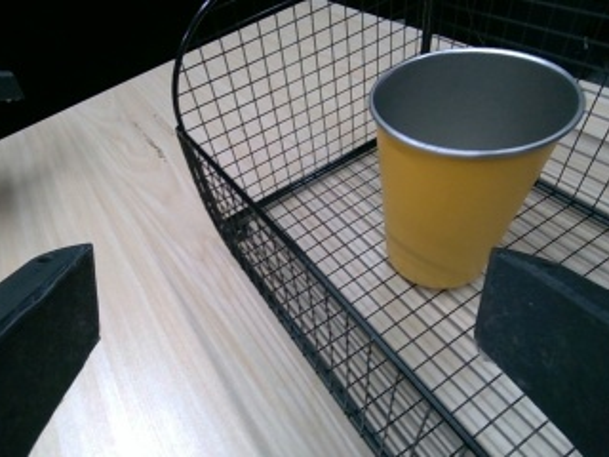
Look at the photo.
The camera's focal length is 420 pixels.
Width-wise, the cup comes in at 8 cm.
